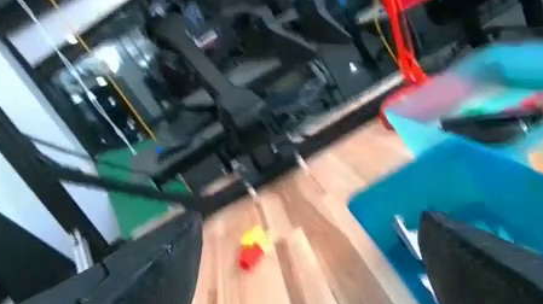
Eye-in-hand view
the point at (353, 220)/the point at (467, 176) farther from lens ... the point at (353, 220)
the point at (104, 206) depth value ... 3.63m
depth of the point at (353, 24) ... 4.02m
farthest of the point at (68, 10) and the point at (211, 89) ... the point at (68, 10)
